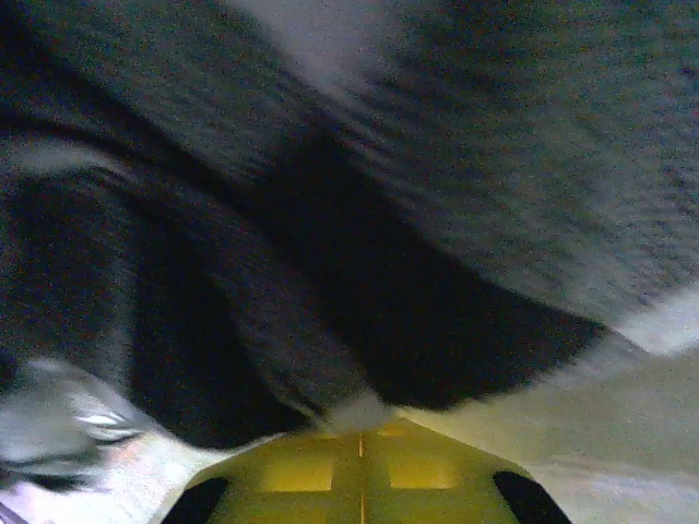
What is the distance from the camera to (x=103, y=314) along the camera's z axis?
96 mm

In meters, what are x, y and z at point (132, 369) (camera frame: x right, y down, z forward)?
(-0.050, 0.024, 0.095)

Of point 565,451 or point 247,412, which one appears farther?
point 247,412

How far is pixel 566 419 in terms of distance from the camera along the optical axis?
2.79 inches

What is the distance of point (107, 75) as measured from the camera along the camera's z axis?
0.080 metres

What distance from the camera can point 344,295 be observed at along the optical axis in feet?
0.275

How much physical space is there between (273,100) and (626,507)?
92mm

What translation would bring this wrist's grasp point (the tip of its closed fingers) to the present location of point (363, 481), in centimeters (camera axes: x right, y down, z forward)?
(0.0, -0.4, -3.1)

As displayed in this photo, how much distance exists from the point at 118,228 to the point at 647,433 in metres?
0.105

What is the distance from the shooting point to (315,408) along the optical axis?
0.297ft

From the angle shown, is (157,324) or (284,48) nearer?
(284,48)

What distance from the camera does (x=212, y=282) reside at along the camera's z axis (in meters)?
0.091

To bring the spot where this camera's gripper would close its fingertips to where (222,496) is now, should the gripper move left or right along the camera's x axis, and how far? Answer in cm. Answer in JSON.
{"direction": "left", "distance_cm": 2.0}

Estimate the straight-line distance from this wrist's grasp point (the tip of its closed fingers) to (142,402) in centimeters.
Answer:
5.0

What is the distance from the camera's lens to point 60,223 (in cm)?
9.5

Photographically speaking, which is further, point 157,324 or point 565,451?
point 157,324

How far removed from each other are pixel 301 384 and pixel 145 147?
0.191 feet

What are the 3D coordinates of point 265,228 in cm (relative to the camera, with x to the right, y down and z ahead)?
(-1.7, -0.7, 8.4)

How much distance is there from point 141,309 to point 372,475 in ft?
0.204

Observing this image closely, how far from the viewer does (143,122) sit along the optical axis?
82mm

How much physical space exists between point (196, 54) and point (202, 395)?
7.1 centimetres

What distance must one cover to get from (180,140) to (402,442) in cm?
6.9

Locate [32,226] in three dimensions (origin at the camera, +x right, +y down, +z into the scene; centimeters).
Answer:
(-7.3, -0.8, 9.6)

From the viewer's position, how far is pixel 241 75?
7.3 centimetres
